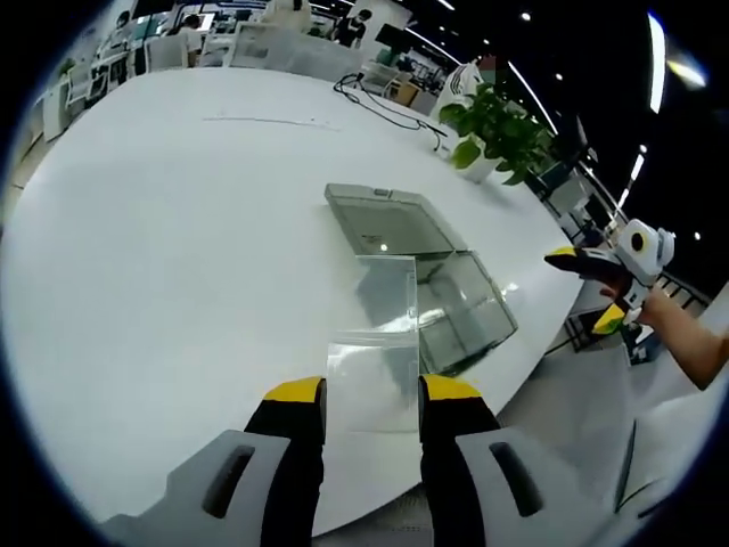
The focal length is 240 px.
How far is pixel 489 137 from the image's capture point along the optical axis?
52.1cm

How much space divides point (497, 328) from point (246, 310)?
26.8 cm

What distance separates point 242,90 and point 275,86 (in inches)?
5.51

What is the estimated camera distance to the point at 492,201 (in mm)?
644

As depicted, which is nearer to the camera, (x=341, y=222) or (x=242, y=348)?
(x=242, y=348)

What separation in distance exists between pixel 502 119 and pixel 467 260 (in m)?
0.518

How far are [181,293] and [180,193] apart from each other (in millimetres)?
130

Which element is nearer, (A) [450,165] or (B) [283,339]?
(B) [283,339]

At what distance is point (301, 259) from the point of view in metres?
0.225

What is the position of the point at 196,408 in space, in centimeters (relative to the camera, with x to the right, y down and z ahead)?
(-11.9, 9.4, 11.2)

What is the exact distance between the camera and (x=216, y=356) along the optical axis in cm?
14.1

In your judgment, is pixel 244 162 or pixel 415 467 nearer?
pixel 415 467

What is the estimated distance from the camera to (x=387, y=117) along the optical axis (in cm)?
70.0

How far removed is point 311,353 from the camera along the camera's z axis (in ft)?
0.582

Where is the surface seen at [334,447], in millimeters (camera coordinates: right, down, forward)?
(-26, 128, 140)

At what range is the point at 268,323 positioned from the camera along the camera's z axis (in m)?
0.175

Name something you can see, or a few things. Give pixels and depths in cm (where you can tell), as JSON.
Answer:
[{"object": "box", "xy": [461, 309], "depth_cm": 28.3}, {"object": "clear divider", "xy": [375, 365]}]

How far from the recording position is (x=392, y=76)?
7.313 feet
